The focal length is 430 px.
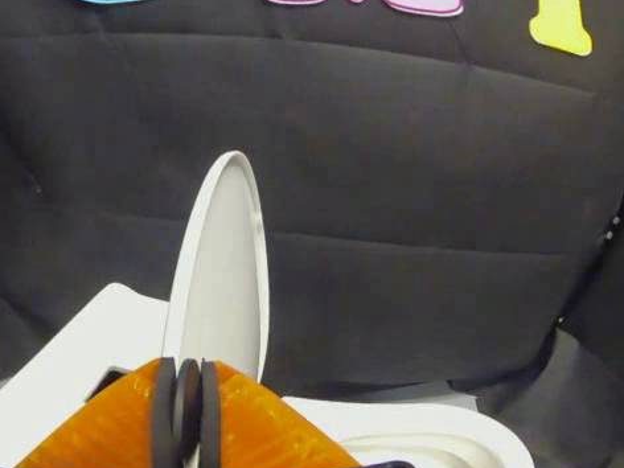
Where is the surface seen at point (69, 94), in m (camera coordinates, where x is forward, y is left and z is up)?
(0.691, 0.464, 0.312)

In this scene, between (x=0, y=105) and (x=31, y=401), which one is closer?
(x=31, y=401)

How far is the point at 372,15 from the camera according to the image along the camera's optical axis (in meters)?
0.66

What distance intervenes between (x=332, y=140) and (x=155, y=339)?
0.50 m

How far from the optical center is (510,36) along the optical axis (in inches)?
26.81

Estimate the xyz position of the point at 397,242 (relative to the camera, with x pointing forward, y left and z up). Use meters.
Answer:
(0.899, -0.184, -0.024)

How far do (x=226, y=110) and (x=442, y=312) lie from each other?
739 mm

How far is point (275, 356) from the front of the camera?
1.07 m

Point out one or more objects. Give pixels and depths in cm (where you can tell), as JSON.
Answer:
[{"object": "white toilet lid", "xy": [221, 270]}, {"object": "bowl", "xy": [446, 460]}, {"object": "white tank", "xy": [68, 376], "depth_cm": 39.2}]

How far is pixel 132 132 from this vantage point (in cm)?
74.6

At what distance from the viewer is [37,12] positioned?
1.945 ft

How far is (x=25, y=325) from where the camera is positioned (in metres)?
1.03

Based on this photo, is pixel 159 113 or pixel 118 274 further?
pixel 118 274

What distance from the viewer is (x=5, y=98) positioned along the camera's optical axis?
67.4 cm

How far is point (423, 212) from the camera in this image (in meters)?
0.86

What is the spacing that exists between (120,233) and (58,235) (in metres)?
0.17

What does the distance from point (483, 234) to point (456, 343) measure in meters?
0.38

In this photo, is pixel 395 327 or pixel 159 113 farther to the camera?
pixel 395 327
